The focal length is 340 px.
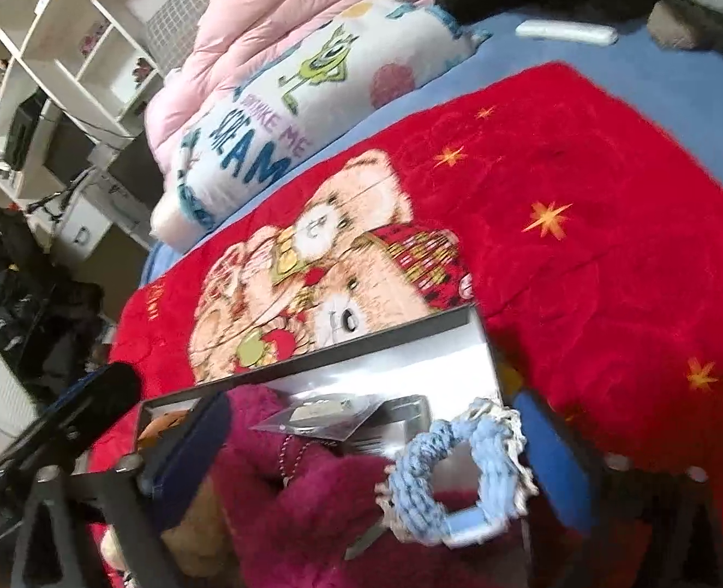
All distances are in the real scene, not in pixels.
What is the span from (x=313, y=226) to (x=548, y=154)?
229 mm

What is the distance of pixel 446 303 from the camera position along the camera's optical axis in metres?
0.202

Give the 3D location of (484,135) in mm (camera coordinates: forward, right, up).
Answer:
(262, 109, 142)

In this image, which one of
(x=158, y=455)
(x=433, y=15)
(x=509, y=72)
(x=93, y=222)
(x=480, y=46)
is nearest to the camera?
(x=158, y=455)

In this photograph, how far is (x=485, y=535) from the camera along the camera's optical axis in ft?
0.266

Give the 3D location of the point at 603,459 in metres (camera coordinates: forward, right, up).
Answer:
(0.062, 0.062, -0.043)

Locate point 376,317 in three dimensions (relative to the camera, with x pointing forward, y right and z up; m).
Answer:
(0.227, 0.010, -0.016)

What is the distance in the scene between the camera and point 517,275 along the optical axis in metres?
0.182

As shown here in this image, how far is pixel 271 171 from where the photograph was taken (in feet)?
1.548

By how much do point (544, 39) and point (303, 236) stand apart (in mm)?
457

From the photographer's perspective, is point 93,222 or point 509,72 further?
point 93,222

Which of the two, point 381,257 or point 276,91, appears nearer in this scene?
point 381,257

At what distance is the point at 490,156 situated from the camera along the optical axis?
0.244 meters

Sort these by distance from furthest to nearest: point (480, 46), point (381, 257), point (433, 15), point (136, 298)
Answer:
point (136, 298) → point (480, 46) → point (433, 15) → point (381, 257)

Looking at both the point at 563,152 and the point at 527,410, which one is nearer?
the point at 527,410

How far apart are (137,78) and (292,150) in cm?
112.8

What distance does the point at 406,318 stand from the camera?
21.3cm

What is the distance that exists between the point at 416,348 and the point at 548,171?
159 millimetres

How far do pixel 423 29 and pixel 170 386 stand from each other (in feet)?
1.883

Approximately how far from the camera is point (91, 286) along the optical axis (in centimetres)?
117.8

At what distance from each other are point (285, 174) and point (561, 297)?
432 mm

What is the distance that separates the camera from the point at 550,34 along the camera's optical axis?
32.5 cm

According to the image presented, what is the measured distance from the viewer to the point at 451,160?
10.54 inches
